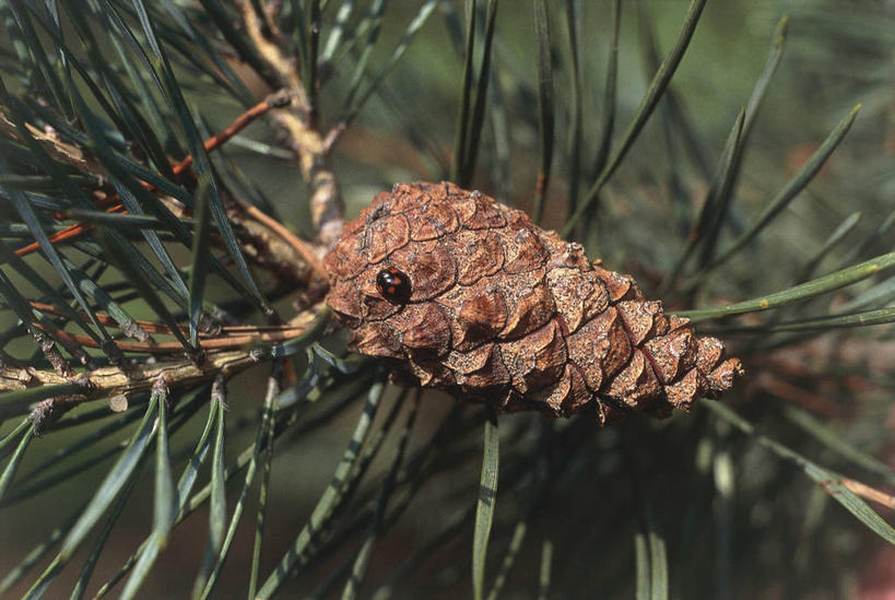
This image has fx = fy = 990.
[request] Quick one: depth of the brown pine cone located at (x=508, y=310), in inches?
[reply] Roughly 4 in.
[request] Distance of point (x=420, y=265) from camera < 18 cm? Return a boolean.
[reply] true
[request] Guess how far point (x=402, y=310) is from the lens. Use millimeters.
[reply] It's 109 mm away.
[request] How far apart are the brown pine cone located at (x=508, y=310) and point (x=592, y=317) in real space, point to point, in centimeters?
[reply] That's roughly 1 cm.
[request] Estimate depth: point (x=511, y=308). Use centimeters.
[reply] 11 cm.
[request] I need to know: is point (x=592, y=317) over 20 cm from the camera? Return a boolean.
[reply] false
